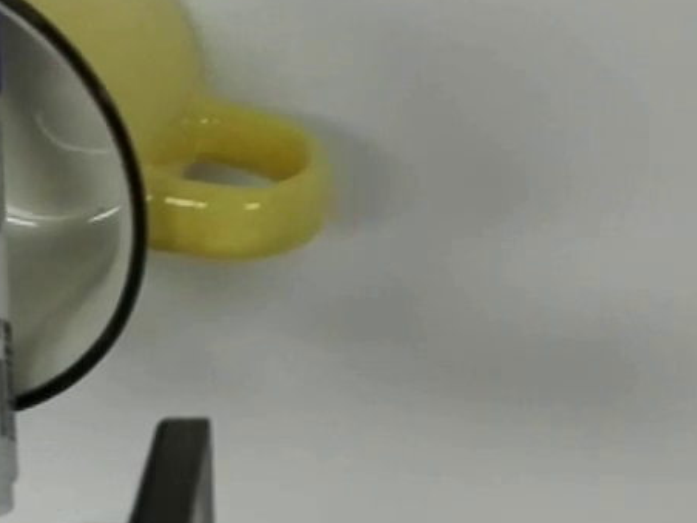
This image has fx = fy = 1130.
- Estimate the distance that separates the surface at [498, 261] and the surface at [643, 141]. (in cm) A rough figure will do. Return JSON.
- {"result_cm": 5}
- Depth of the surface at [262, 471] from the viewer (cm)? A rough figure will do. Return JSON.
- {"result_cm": 34}
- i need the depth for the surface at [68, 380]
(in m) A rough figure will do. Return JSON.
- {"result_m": 0.23}
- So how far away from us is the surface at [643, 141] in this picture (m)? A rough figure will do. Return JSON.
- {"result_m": 0.29}
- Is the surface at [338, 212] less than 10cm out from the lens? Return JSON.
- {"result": false}
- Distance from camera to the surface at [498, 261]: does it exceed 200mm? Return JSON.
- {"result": true}
